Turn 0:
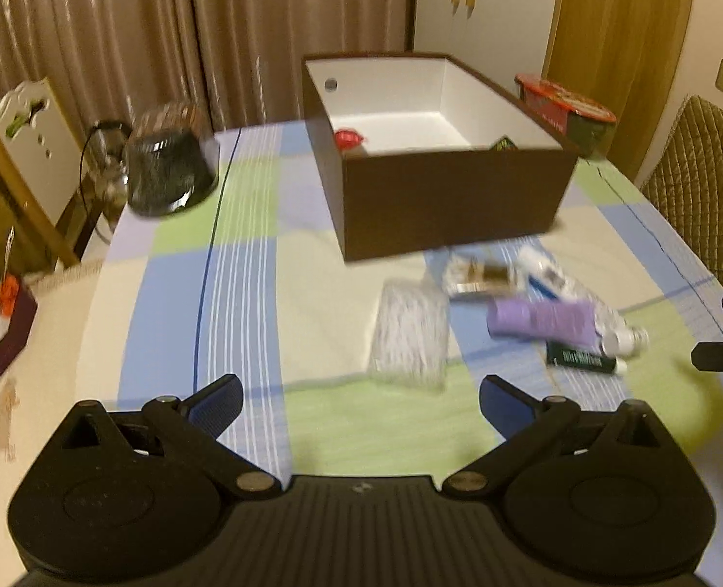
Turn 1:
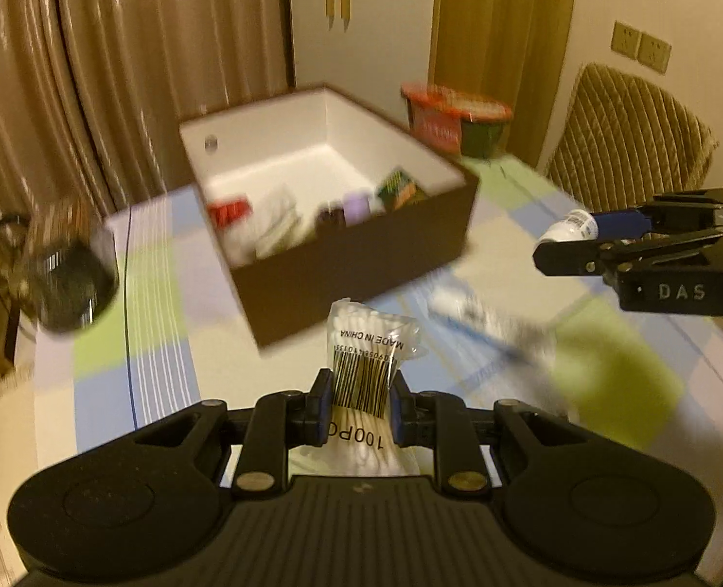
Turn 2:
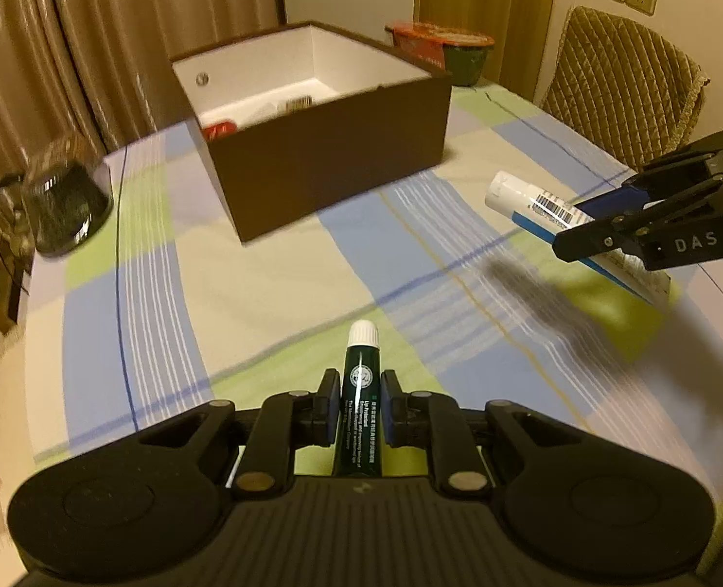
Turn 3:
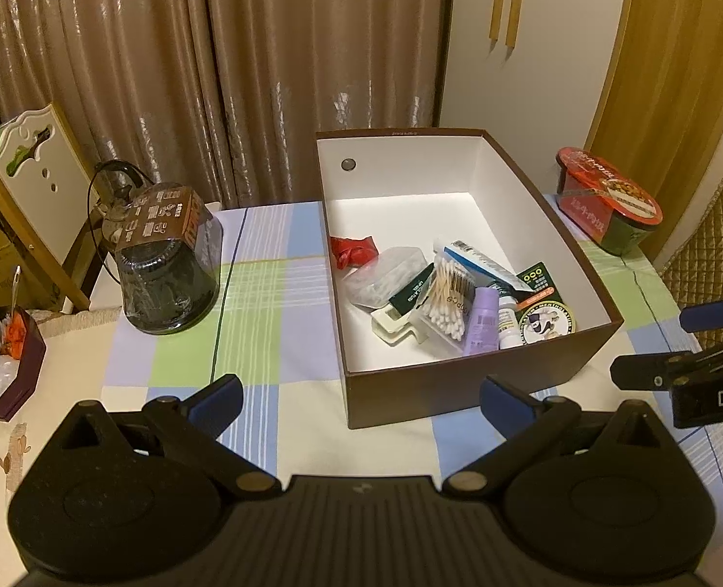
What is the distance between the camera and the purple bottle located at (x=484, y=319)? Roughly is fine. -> 34 cm.
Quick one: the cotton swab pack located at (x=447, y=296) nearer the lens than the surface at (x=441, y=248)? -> Yep.
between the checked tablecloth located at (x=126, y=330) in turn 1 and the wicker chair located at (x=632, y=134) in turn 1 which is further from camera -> The wicker chair.
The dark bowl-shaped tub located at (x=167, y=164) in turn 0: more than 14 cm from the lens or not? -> Yep.
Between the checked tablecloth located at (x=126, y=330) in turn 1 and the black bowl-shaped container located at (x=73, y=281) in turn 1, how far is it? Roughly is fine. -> 8 cm.
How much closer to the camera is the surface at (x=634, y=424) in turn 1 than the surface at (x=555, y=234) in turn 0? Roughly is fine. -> 12 cm.
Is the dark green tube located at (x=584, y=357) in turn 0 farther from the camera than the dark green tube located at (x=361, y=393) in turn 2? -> Yep.
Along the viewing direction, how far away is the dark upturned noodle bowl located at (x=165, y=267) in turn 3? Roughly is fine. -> 33 cm.
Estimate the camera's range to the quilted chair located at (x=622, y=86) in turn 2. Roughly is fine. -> 60 cm.
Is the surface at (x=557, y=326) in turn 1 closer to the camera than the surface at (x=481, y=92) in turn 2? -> Yep.
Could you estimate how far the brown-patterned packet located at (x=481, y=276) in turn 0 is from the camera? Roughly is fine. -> 30 cm.
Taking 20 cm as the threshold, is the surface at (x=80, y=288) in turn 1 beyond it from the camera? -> Yep.
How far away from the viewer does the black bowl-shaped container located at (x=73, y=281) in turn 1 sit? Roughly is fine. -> 30 cm.
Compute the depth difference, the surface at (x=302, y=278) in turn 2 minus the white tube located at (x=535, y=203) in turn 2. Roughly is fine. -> 11 cm.
